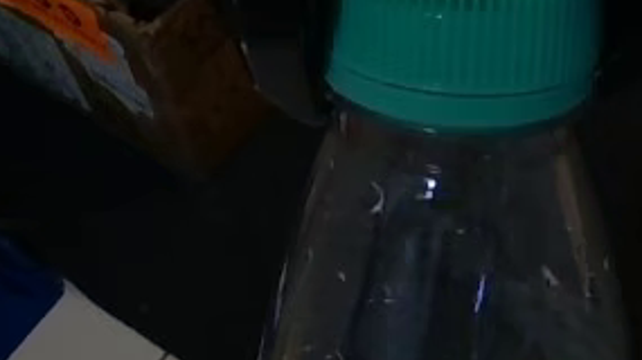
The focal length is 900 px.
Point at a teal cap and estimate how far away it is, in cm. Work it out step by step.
Pixel: (467, 32)
Edge pixels: (339, 13), (600, 24)
Size in pixels = sqrt((600 - 339)^2 + (24 - 13)^2) = 261 px
Real size ≈ 2.5 cm
Distance = focal length * real size / size in pixels = 900 * 2.5 / 261 = 8.6 cm
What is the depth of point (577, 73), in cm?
8.5
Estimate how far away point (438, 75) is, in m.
0.08
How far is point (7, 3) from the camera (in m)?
0.67
